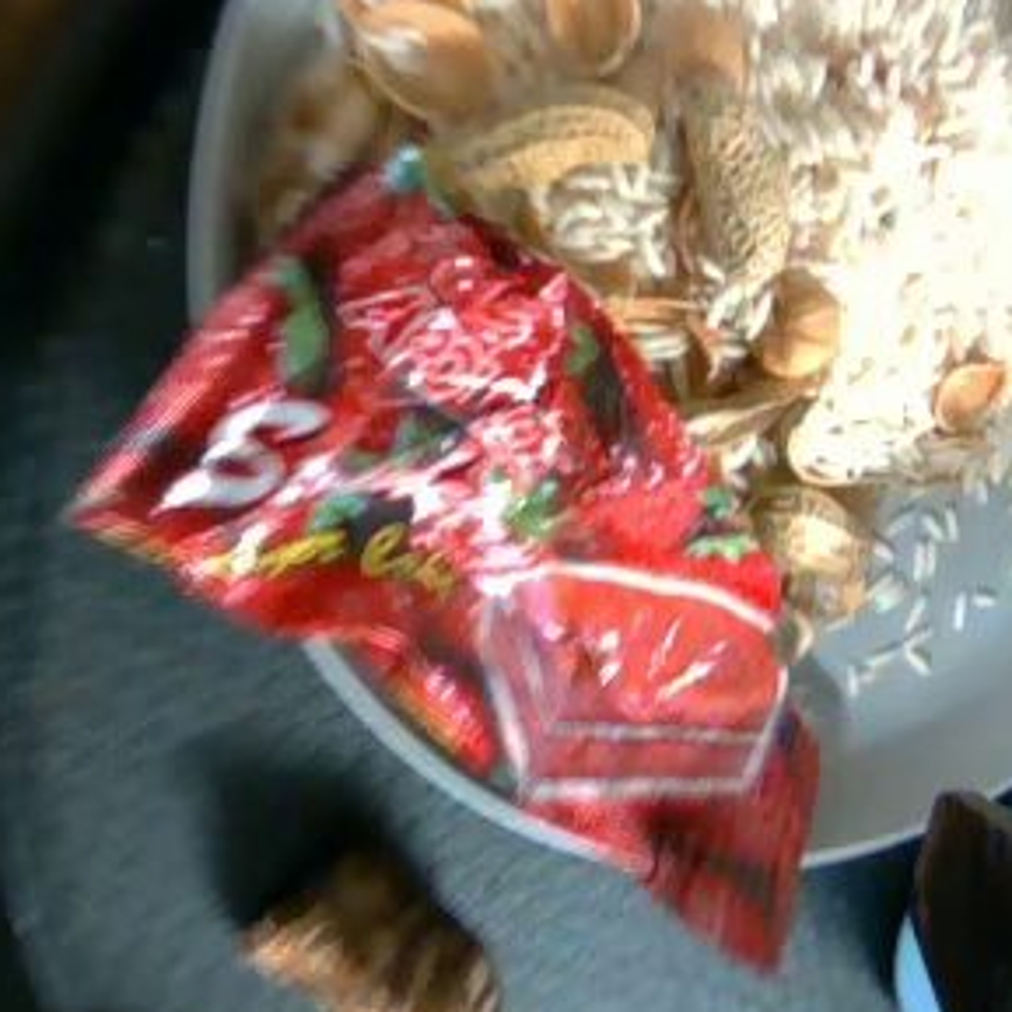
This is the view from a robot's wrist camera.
- How wide must the gripper open to fit around the red wrapper in centimeters? Digits only.
= 5.5
